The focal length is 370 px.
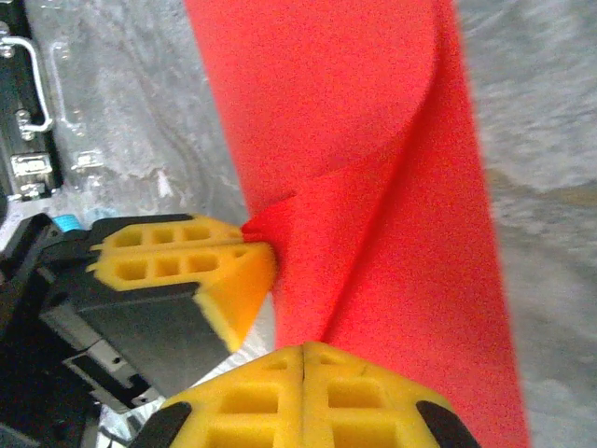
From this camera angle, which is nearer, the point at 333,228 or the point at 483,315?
the point at 483,315

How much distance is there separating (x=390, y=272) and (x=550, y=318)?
41 mm

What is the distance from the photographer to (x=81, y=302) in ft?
0.36

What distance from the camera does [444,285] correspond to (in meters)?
0.10

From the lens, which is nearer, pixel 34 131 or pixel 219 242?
pixel 219 242

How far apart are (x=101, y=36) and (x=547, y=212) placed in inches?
11.39

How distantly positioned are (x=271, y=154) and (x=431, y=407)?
102mm

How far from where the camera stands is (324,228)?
12.0 centimetres

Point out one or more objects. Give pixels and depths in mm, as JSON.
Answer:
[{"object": "red sheet", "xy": [373, 187], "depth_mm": 103}]

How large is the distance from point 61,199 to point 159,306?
0.55 metres

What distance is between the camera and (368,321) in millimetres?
118

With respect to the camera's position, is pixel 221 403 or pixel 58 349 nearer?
pixel 221 403

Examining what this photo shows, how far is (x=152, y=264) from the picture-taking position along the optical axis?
12.6cm

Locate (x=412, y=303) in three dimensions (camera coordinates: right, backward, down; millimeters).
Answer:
(32, -104, 23)

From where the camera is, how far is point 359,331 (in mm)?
123

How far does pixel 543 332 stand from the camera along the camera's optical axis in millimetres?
81

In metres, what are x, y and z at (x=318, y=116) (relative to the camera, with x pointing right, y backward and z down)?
(0.006, -0.116, -0.035)

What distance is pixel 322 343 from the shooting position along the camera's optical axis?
3.54 inches
